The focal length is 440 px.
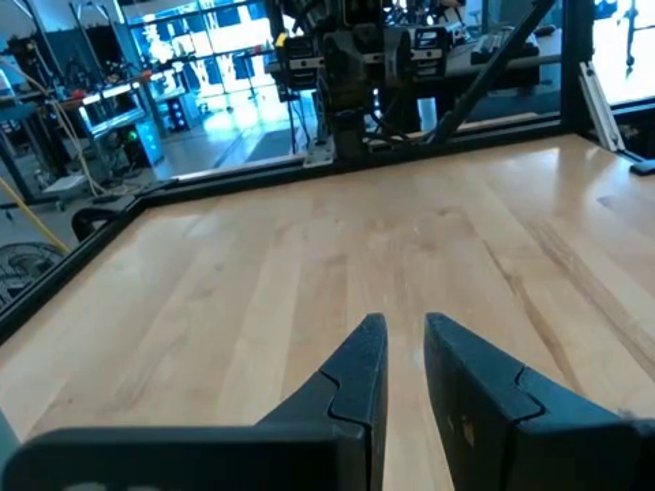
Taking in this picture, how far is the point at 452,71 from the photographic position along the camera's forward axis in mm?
1066

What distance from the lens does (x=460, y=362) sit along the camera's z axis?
0.076 meters

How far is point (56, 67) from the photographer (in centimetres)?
422.7

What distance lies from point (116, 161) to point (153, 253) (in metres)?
4.709

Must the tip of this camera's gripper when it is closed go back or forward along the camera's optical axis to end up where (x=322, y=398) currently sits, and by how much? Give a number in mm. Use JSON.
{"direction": "back", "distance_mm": 44}

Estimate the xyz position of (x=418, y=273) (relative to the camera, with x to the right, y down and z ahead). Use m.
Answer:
(0.086, 0.026, 0.411)

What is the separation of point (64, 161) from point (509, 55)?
16.372 ft

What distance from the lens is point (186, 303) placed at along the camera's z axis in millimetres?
455

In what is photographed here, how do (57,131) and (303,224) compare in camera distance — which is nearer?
(303,224)

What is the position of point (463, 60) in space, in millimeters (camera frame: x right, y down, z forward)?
(352, -478, 1120)

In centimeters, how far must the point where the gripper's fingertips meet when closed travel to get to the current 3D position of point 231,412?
23.3

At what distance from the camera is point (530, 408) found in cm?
5.9

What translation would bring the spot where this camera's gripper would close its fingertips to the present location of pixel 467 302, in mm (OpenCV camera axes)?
(97, 26, 247)

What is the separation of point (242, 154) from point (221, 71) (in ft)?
3.600

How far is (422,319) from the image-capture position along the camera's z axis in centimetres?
34.9

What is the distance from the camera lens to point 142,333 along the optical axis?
0.422 metres

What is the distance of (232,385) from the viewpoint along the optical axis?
1.079ft

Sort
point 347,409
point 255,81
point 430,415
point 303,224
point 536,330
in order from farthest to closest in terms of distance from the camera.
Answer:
point 255,81 > point 303,224 > point 536,330 > point 430,415 > point 347,409

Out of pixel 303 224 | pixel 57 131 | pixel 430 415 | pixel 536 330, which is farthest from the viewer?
pixel 57 131

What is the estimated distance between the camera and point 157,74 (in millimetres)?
4794

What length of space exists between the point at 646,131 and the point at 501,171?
0.932ft

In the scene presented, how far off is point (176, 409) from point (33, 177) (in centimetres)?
525.3

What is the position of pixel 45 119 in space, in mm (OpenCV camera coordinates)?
(-2672, -1200, 4385)

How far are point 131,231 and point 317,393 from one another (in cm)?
68.6

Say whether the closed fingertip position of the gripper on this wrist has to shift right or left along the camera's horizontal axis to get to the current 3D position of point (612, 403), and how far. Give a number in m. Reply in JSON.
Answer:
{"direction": "right", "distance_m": 0.146}

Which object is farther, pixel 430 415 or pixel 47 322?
pixel 47 322

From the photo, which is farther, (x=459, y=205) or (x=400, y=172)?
(x=400, y=172)
